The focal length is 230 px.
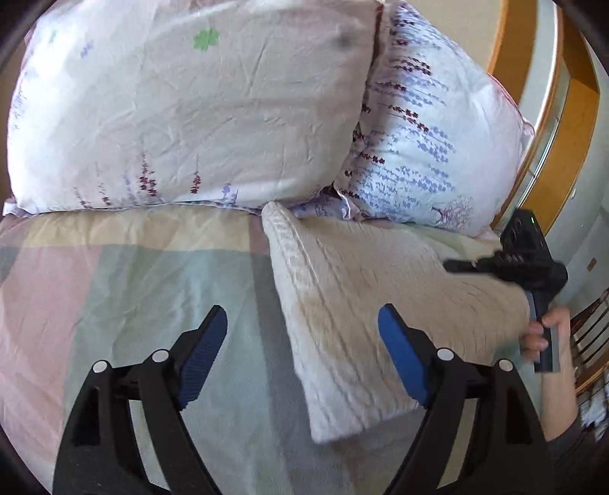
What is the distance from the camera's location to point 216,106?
0.187 metres

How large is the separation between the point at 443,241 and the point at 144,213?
18.99 inches

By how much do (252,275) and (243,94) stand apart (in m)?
0.181

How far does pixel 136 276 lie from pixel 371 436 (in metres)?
0.240

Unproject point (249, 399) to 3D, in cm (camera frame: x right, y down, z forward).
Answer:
(-3.8, 10.2, 13.3)

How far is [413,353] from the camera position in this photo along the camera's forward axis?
3.00 inches

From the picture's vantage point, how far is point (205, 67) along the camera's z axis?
0.510 feet

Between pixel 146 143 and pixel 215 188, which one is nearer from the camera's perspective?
pixel 146 143

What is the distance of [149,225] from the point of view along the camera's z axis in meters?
0.222

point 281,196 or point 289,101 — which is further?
point 281,196

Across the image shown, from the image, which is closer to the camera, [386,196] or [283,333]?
[283,333]

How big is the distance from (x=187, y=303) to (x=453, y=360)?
0.618 ft

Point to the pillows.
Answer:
(198, 114)

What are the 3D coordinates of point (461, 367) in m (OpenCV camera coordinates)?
(0.057, 0.043, 0.063)

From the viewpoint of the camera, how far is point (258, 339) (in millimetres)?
171

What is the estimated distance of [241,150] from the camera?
0.764ft

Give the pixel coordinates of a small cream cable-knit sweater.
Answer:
(380, 305)

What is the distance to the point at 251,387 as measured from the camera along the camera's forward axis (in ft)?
0.460

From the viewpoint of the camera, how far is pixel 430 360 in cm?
7.1
